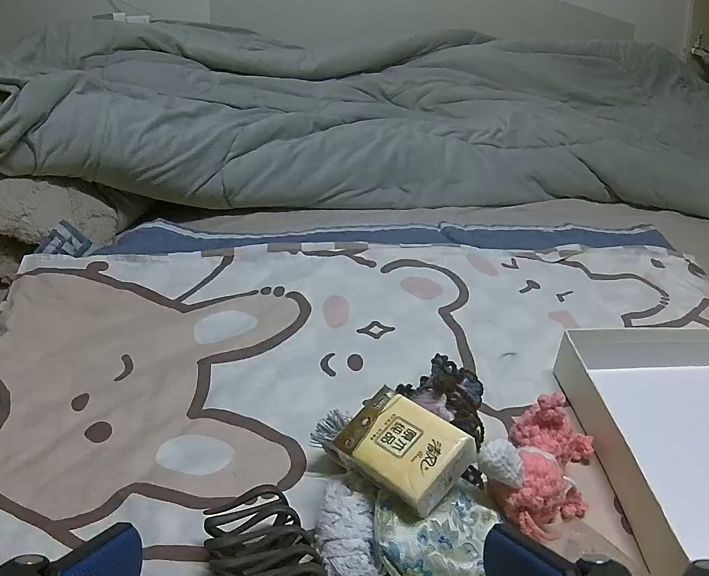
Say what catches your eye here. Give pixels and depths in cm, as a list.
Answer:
- empty white box (689, 435): 41.0 cm
- cartoon bed sheet (92, 387): 43.6 cm
- floral pouch (429, 543): 27.1 cm
- crumpled grey duvet (349, 123): 85.9 cm
- yellow tissue pack (405, 449): 29.2 cm

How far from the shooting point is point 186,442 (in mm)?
384

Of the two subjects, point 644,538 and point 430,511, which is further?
point 644,538

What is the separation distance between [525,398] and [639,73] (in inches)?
43.82

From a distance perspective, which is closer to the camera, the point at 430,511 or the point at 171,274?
the point at 430,511

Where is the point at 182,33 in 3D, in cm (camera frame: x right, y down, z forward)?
(-32.9, -54.1, 93.2)

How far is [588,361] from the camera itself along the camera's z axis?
1.575 ft

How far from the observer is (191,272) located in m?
0.58

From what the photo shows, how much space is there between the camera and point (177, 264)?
1.931 ft

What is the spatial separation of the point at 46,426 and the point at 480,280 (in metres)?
0.49

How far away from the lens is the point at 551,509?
302mm

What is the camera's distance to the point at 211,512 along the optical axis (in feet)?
1.06

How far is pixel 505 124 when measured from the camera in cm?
88.1

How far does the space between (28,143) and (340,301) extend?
486 mm

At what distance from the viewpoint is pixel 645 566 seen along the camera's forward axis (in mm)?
297

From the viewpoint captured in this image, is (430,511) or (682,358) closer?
(430,511)

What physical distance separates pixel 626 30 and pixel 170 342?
153.2 centimetres

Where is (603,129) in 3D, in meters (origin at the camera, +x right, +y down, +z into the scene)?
(0.500, -0.345, 0.939)
